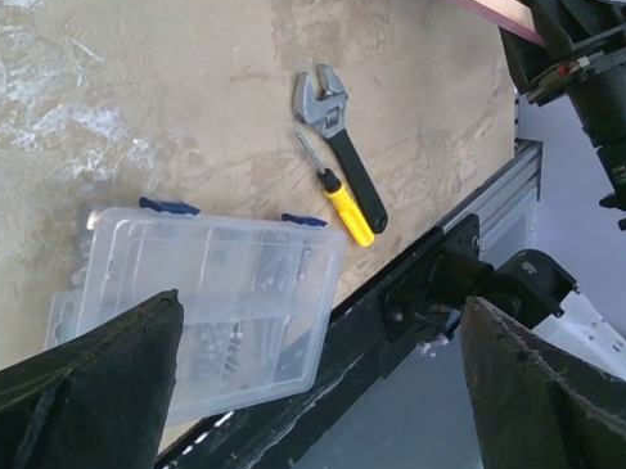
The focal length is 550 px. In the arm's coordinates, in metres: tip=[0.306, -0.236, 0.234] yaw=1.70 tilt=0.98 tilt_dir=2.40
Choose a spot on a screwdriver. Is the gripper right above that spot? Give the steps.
Screwdriver: at (337, 193)
Spot straight below the gripper: (15, 184)
Error right in the image ≈ 0.240 m
Error up in the image ≈ -0.046 m
Image right, in the arm's axes = (cos(yaw), sin(yaw)) = (cos(1.70), sin(1.70)) = (-0.129, 0.992)
Image up, in the arm's axes = (-sin(yaw), cos(yaw)) = (-0.992, -0.129)
Move = error right × image right + error up × image up = 0.240 × (-0.129, 0.992) + (-0.046) × (-0.992, -0.129) = (0.015, 0.244) m
Goal = tip + move = (0.306, -0.236) + (0.015, 0.244) = (0.321, 0.008) m
Length of the move = √(0.015² + 0.244²) = 0.244 m
Lined up (within 0.02 m)? 0.244 ≥ 0.02, so no
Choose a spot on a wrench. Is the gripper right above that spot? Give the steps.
Wrench: at (318, 106)
Spot straight below the gripper: (15, 184)
Error right in the image ≈ 0.215 m
Error up in the image ≈ 0.028 m
Image right, in the arm's axes = (cos(yaw), sin(yaw)) = (cos(1.70), sin(1.70)) = (-0.129, 0.992)
Image up, in the arm's axes = (-sin(yaw), cos(yaw)) = (-0.992, -0.129)
Move = error right × image right + error up × image up = 0.215 × (-0.129, 0.992) + 0.028 × (-0.992, -0.129) = (-0.056, 0.210) m
Goal = tip + move = (0.306, -0.236) + (-0.056, 0.210) = (0.250, -0.026) m
Length of the move = √((-0.056)² + 0.210²) = 0.217 m
Lined up (within 0.02 m)? 0.217 ≥ 0.02, so no
